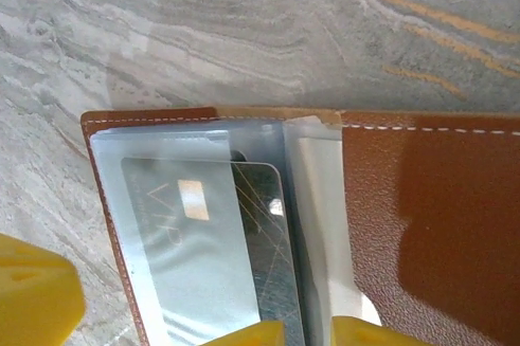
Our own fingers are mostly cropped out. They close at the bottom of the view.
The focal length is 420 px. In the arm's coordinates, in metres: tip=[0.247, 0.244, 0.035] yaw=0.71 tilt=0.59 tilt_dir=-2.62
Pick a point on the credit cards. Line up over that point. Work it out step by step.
Credit cards: at (262, 244)
Spot straight below the gripper: (340, 302)
Offset right in the image: about -0.019 m
Offset up in the image: about 0.015 m
Image right, in the arm's axes = (cos(yaw), sin(yaw)) = (cos(0.71), sin(0.71)) = (0.758, 0.652)
Image up, in the arm's axes = (-sin(yaw), cos(yaw)) = (-0.652, 0.758)
Move = offset right * image right + offset up * image up = -0.019 * (0.758, 0.652) + 0.015 * (-0.652, 0.758) = (-0.024, -0.001) m
Goal = tip + move = (0.247, 0.244) + (-0.024, -0.001) = (0.223, 0.243) m
Distance to move = sqrt((-0.024)^2 + (-0.001)^2) = 0.024 m
Lined up before moving (within 0.02 m)? 0.024 >= 0.02, so no
